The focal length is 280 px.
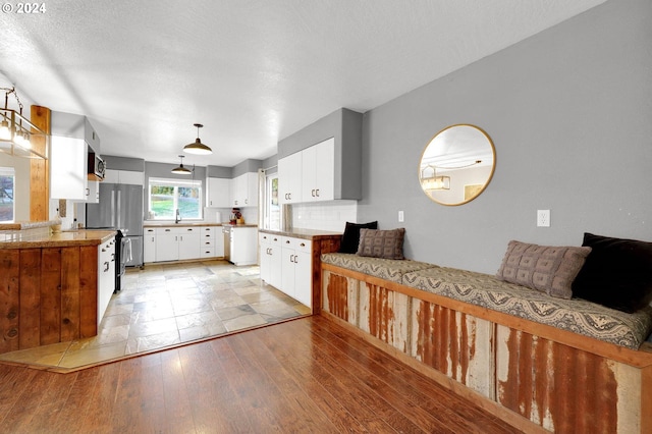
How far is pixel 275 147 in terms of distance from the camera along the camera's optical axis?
5.68 metres

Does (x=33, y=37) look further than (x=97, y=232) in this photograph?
No

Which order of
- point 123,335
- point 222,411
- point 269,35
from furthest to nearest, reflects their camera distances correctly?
point 123,335, point 269,35, point 222,411

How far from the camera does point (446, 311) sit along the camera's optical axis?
2.08 metres

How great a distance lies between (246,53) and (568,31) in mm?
2380

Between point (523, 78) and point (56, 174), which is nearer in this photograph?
point (523, 78)

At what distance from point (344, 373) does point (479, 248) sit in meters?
1.51

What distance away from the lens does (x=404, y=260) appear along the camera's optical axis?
300cm

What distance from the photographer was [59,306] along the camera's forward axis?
2.63 meters

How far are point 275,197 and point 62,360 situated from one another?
15.2 feet

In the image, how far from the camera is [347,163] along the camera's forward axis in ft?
11.8

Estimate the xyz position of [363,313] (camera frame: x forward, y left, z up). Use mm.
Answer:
(2842, -371, -961)

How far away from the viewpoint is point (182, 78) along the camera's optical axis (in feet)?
9.37

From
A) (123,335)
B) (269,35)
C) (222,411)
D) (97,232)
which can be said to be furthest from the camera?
(97,232)

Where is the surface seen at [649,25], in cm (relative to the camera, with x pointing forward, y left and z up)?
(163, -186, 110)

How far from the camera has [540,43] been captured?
2.09m

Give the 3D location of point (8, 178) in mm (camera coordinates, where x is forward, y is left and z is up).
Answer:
(5434, 6056, 729)

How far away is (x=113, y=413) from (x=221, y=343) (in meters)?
0.99

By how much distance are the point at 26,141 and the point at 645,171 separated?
4989mm

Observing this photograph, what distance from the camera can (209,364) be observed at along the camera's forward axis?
7.55 ft

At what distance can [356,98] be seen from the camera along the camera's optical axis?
3.28 metres

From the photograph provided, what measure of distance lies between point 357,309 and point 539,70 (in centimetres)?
251

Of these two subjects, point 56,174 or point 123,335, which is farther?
point 56,174
